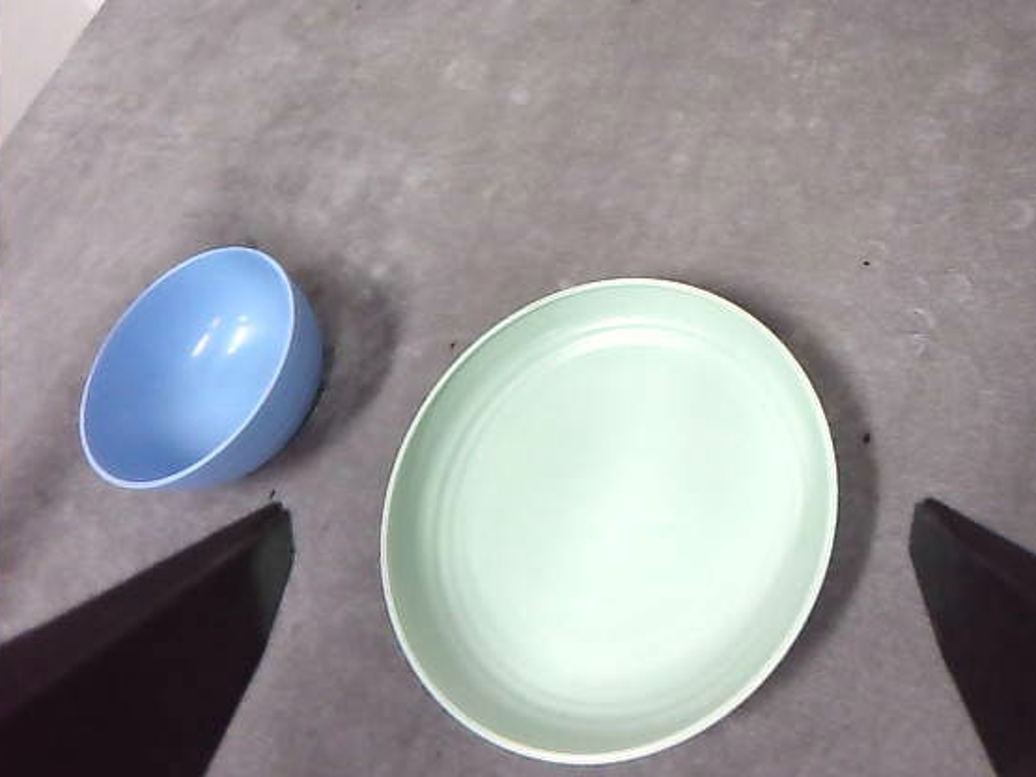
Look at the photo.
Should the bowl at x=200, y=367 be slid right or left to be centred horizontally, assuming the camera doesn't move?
right
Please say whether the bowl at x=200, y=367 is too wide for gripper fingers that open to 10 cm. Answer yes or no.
Yes.
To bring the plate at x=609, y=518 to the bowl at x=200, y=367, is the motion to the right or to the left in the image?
left
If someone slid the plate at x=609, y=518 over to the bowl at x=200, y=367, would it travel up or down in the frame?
up
